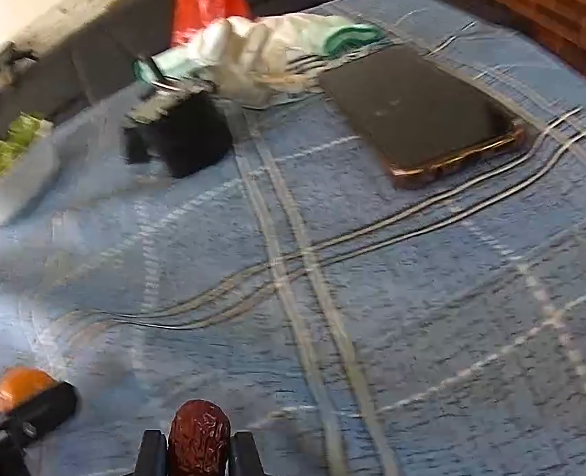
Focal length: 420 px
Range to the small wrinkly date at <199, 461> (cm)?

10 cm

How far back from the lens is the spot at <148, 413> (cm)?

16 cm

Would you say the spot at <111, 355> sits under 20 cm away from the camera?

Yes

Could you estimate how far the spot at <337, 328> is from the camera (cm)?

15 cm

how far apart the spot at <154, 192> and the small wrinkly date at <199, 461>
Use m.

0.20 m

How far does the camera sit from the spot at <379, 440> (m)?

0.11 m

